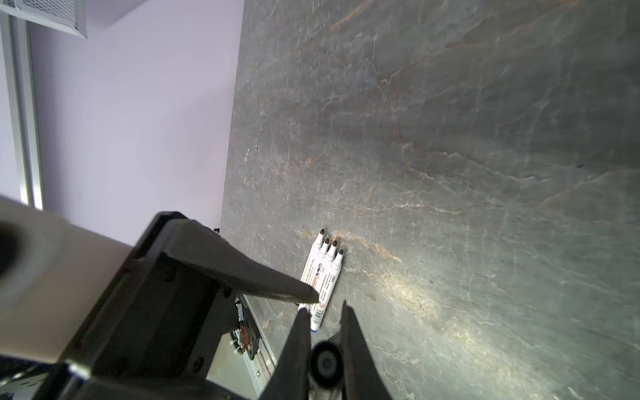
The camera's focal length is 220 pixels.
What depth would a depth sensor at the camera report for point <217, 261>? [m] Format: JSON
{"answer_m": 0.116}

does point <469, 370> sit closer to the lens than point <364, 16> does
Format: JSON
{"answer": true}

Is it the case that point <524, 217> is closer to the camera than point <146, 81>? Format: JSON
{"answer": true}

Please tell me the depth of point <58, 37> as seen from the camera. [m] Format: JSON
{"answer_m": 0.444}

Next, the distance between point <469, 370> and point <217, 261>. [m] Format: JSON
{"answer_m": 0.196}

